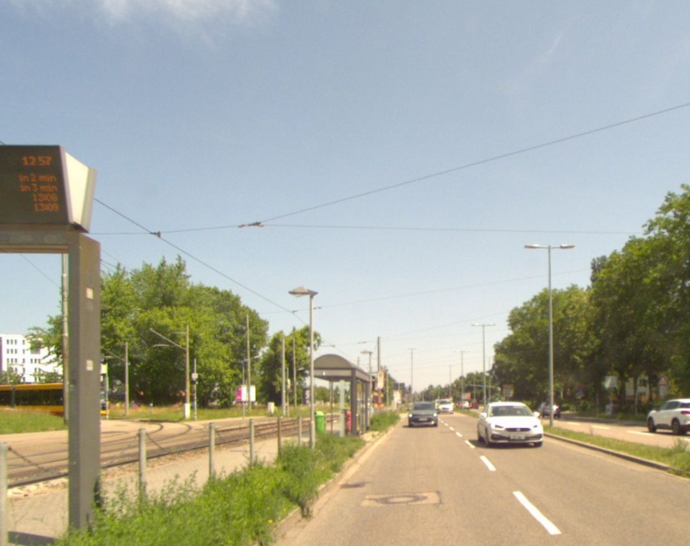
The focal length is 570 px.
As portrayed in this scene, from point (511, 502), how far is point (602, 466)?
5.20 metres

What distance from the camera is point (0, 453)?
55.2ft

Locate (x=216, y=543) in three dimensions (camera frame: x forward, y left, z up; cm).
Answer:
(401, 93, -197)

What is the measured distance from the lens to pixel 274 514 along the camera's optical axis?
685 cm

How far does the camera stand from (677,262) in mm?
38286

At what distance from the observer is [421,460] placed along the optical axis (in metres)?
14.5

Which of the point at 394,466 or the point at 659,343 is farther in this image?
the point at 659,343

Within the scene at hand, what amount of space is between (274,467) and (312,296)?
13.7 ft

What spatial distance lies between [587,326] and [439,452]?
47.7m

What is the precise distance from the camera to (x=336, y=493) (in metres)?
10.2

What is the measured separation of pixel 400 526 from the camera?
706cm

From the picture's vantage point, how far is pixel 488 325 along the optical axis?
5244cm

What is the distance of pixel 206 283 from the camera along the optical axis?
83.7 m

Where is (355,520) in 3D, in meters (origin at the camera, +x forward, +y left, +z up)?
(7.55, -0.16, -3.45)

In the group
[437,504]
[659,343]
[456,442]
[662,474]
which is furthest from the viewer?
[659,343]

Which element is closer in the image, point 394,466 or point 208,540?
point 208,540

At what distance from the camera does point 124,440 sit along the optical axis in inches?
869

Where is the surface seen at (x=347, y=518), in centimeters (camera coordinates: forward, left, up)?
(771, -6, -348)

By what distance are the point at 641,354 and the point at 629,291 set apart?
5.72 metres

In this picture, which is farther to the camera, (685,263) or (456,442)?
(685,263)

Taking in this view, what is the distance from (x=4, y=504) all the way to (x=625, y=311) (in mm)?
52502

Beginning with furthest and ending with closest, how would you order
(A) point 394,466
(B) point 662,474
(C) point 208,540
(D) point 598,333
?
(D) point 598,333 → (A) point 394,466 → (B) point 662,474 → (C) point 208,540

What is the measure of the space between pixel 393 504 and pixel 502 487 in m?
2.30
